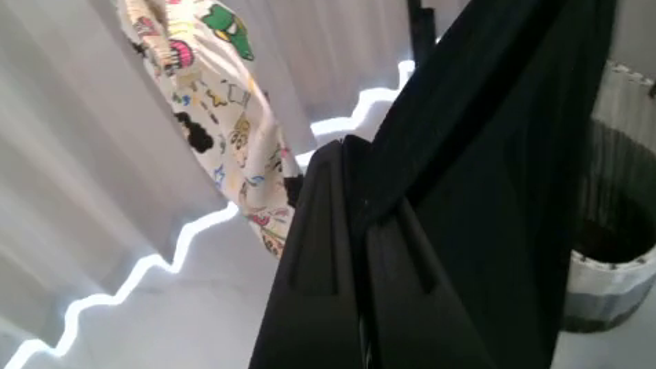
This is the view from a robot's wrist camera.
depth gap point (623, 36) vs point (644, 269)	67 centimeters
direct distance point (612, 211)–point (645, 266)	42 centimeters
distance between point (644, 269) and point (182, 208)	120 centimeters
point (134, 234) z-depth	133 centimeters
